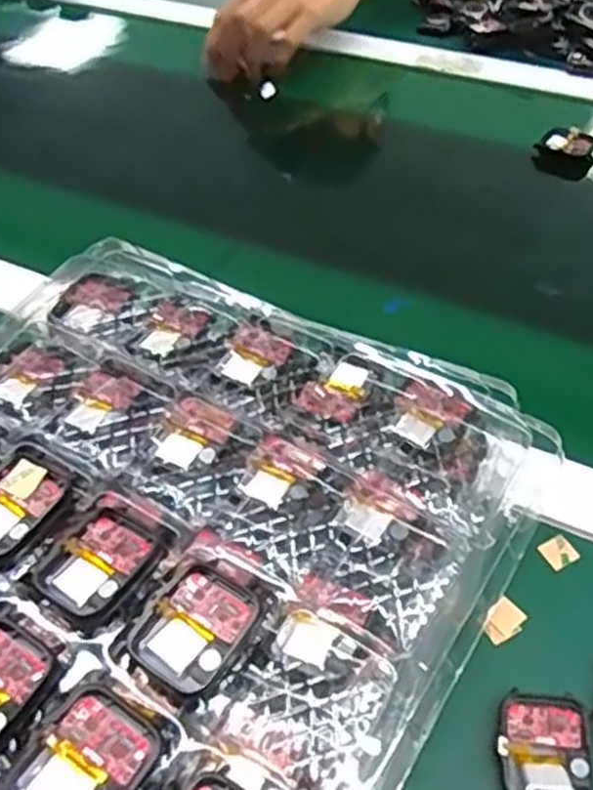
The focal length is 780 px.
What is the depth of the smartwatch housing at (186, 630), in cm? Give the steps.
Edge pixels: (229, 581), (161, 682)
True size ≈ 4.5 cm
Apparent size = √((229 - 161)² + (682 - 581)²) = 122 px
Depth = focal length × true size / apparent size = 780 × 4.5 / 122 = 28.8 cm
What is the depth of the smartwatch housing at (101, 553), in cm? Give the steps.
Edge pixels: (152, 516), (61, 614)
True size ≈ 5.3 cm
Apparent size = √((152 - 61)² + (614 - 516)²) = 134 px
Depth = focal length × true size / apparent size = 780 × 5.3 / 134 = 30.9 cm
